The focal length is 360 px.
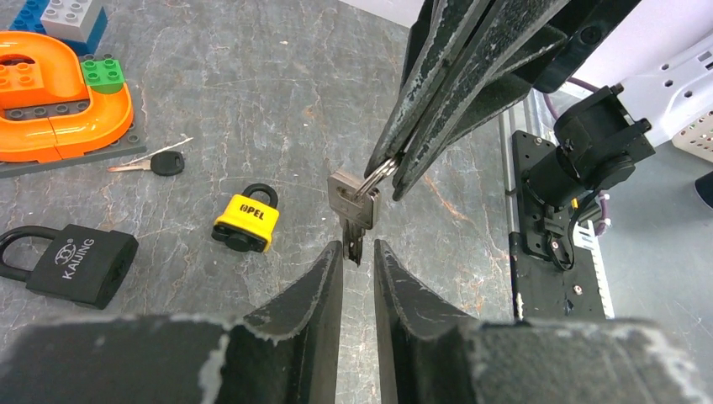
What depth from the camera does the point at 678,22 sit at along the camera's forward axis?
560 millimetres

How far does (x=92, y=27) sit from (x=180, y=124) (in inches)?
5.55

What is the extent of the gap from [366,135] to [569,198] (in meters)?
0.257

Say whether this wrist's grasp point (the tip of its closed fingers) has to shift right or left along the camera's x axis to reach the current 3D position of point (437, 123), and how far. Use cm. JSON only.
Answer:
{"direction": "right", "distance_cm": 2.1}

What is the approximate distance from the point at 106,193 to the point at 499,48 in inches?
13.62

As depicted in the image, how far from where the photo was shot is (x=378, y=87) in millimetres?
497

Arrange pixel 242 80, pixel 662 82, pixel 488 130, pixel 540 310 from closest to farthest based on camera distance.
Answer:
pixel 662 82
pixel 540 310
pixel 242 80
pixel 488 130

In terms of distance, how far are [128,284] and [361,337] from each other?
196 mm

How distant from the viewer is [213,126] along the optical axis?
38.5 centimetres

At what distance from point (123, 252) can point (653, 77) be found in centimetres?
48.7

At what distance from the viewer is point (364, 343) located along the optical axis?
1.044ft

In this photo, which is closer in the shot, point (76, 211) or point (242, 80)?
point (76, 211)

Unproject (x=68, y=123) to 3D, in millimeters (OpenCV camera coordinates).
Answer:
(-252, -68, 309)

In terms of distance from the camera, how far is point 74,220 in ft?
0.978

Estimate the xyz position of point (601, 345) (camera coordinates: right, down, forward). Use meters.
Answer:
(0.021, 0.013, 0.032)

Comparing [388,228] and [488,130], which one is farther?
[488,130]

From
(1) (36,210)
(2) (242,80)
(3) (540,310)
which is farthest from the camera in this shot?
(2) (242,80)

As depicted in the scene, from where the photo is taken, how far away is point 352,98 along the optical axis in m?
0.471

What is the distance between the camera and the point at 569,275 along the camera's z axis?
42.4cm

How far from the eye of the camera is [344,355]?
30.8cm

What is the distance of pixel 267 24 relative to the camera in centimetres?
49.6

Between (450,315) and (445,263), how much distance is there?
1.042 ft

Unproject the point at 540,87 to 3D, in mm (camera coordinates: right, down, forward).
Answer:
(69, -45, 141)

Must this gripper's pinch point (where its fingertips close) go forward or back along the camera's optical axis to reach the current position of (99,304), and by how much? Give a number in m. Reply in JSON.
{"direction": "forward", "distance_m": 0.110}

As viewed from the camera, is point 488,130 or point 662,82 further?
point 488,130

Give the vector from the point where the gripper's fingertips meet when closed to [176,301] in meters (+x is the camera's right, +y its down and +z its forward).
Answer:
(-0.148, 0.061, 0.141)

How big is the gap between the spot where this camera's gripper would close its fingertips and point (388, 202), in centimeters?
25.6
